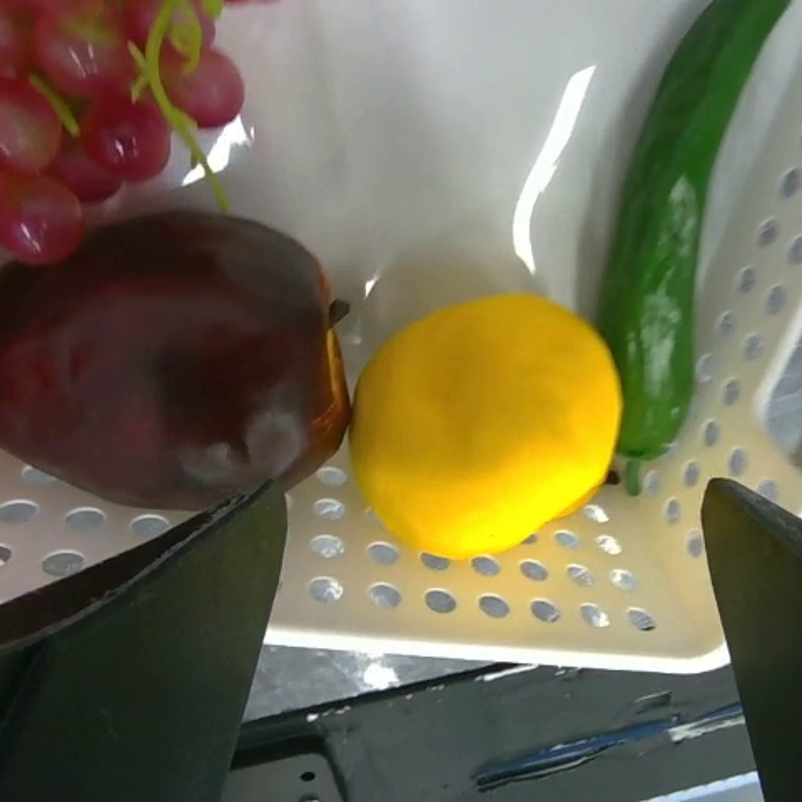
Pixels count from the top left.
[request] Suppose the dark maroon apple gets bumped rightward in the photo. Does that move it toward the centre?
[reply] yes
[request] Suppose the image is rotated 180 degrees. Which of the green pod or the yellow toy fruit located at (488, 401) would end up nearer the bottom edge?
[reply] the green pod
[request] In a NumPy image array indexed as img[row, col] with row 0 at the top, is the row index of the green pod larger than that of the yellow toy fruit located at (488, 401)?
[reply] no
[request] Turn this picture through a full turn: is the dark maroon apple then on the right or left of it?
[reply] left
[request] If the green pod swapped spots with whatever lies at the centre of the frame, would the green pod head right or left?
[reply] left
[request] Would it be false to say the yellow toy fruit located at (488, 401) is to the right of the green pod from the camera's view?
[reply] yes
